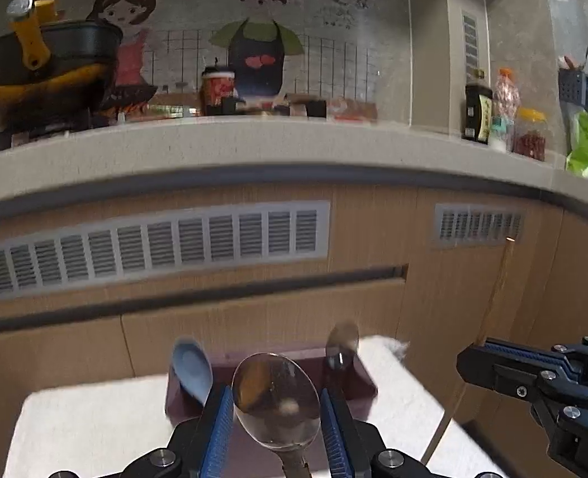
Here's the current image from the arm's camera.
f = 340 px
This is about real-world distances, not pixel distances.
> how far apart the spot at pixel 309,228 and the spot at pixel 306,313
about 128 millimeters
> Along the optical axis, what's the offset from the spot at pixel 518,312 to the spot at pixel 479,132?
about 147 millimeters
> Checking: how far is the spot at pixel 534,105 from my camera right now?
about 792 millimeters
